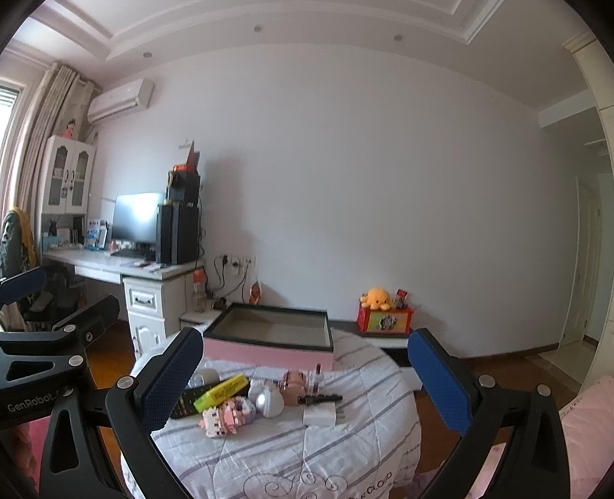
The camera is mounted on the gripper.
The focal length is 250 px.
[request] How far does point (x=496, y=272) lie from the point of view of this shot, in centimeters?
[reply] Roughly 157.9 cm.
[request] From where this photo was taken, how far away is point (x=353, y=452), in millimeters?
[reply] Roughly 241 mm.
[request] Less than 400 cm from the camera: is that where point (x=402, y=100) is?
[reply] Yes.
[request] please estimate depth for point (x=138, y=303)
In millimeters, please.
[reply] Roughly 1111 mm.
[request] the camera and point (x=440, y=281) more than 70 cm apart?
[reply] Yes.
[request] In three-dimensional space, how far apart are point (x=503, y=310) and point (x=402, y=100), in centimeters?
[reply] Roughly 193.0 cm.
